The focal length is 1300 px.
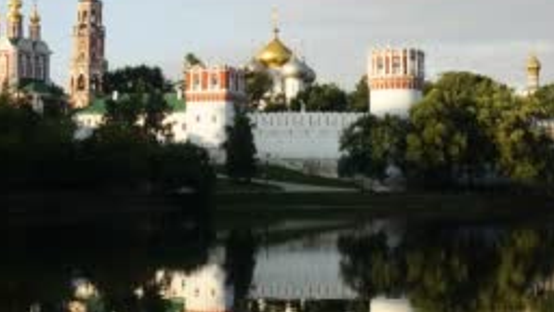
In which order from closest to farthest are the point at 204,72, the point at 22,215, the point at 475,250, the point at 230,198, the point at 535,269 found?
1. the point at 535,269
2. the point at 475,250
3. the point at 22,215
4. the point at 230,198
5. the point at 204,72

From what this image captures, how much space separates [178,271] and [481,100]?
38415mm

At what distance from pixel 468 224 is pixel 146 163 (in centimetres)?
1314

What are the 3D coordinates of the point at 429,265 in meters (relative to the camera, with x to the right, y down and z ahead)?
(3.27, 2.35, 27.80)

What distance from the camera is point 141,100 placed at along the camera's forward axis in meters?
66.7

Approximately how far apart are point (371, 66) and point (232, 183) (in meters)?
14.2

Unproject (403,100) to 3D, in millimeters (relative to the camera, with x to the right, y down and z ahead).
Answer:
(7035, -3064, 71893)

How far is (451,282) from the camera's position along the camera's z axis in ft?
77.2

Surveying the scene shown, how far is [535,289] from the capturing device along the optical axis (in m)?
22.3

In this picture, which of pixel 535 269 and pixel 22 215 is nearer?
pixel 535 269

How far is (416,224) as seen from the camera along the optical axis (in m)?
48.4

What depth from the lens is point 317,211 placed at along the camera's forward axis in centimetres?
5541

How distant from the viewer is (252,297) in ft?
71.4

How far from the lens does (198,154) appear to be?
54.8 m

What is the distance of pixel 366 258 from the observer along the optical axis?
30.1 m

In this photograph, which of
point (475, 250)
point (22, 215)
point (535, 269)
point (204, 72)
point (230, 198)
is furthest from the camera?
point (204, 72)

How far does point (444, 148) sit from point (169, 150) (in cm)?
1350

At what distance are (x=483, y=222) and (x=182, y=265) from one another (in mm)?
24499

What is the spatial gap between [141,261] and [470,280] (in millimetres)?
8276

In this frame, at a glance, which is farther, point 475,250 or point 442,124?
point 442,124

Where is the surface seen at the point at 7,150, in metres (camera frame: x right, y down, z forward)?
(-9.40, -0.19, 45.90)

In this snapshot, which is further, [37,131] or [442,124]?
[442,124]

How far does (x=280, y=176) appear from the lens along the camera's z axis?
225ft
